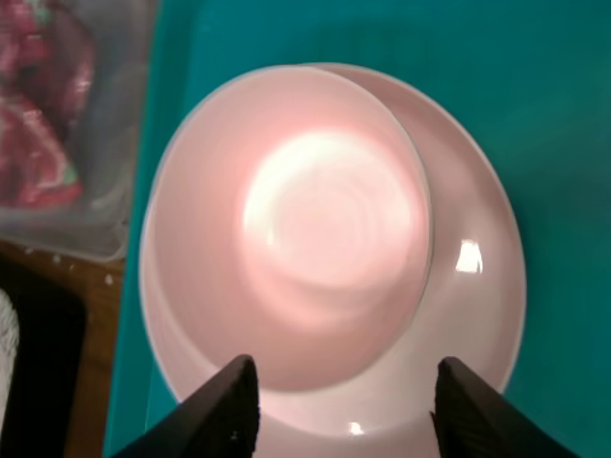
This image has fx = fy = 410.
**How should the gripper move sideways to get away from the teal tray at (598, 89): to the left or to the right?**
left

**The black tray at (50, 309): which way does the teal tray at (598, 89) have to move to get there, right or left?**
left

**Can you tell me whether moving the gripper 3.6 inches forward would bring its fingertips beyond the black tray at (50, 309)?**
no

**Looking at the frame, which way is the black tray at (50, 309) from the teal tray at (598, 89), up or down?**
down

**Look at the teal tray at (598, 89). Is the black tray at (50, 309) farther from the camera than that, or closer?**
farther

